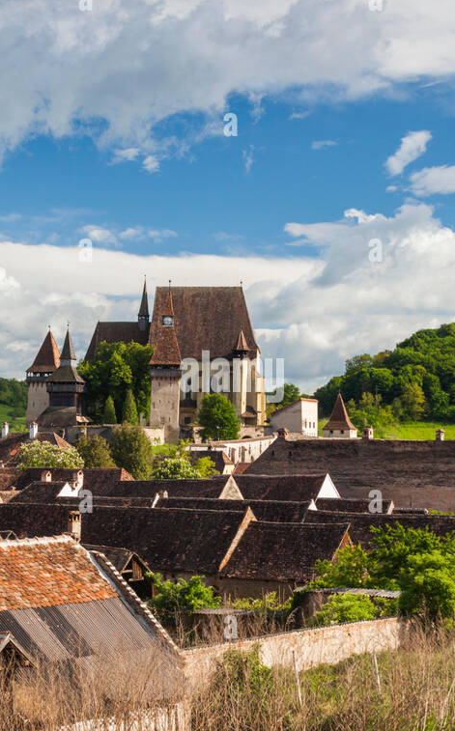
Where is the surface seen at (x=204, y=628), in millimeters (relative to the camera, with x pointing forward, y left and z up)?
(24282, 582, -6615)

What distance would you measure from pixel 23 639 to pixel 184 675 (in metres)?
2.77

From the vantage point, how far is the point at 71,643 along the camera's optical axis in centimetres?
1656

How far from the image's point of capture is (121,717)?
452 inches

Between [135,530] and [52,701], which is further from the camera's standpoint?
[135,530]

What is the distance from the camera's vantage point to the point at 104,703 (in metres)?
11.8

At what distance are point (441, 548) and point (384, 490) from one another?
22744 mm

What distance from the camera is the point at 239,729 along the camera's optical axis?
12149 millimetres

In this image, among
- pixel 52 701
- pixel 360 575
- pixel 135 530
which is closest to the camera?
pixel 52 701

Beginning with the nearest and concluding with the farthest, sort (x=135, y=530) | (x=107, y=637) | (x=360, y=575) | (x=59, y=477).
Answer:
(x=107, y=637) → (x=360, y=575) → (x=135, y=530) → (x=59, y=477)

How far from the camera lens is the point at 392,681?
597 inches

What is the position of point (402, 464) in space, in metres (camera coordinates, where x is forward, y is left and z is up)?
(52.26, -9.37, -5.38)

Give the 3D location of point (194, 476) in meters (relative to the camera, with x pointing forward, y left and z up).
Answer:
(70.10, 2.36, -8.04)

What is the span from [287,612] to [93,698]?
16.1 meters

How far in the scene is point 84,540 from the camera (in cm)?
3794

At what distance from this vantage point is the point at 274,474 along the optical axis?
58297mm

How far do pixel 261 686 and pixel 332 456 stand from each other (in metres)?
39.1

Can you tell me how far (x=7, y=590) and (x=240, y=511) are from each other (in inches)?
773

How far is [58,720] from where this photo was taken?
36.2 ft

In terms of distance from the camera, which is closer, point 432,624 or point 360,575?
point 432,624

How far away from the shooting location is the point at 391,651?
20.9 m

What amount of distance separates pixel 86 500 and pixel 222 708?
30520 mm
